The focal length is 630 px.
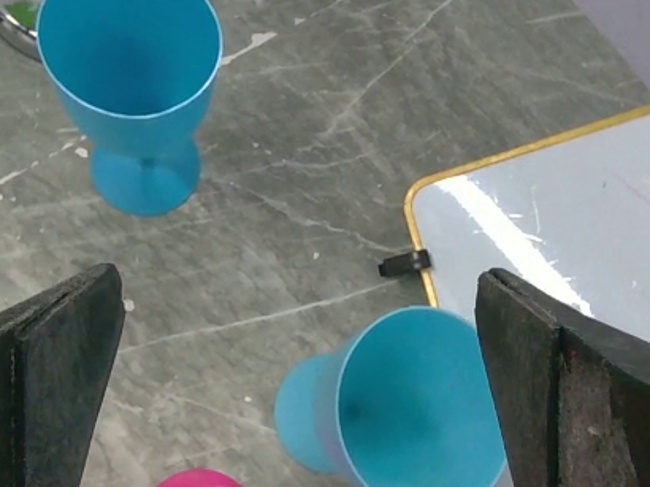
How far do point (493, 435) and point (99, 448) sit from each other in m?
0.237

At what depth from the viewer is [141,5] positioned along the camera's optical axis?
1.026 ft

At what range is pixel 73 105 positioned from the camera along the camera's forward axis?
0.275m

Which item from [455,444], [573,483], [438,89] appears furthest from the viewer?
[438,89]

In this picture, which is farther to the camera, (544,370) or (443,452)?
(443,452)

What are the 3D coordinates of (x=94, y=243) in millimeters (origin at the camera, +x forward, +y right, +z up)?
(412, -153, 0)

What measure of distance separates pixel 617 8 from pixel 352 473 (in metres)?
0.489

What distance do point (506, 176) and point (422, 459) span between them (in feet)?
0.652

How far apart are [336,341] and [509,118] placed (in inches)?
9.50

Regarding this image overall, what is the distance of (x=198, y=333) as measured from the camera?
41.3 centimetres

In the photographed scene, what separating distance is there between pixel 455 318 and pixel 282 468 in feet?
0.609

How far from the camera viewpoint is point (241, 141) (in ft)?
1.494

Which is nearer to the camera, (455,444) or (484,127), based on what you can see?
(455,444)

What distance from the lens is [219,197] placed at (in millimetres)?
441

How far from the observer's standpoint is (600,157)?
40.1cm

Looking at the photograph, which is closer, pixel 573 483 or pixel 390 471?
pixel 573 483

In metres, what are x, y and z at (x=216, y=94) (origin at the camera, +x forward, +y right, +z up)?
(0.461, -0.081, 0.112)

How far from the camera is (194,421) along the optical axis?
1.309 ft

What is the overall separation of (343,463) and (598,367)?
0.191m

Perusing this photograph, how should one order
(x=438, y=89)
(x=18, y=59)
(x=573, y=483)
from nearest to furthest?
(x=573, y=483) → (x=18, y=59) → (x=438, y=89)

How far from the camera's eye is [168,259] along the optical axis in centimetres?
42.1

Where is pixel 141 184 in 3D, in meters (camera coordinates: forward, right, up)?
(0.424, -0.125, 0.040)

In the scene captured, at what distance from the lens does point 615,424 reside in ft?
0.278
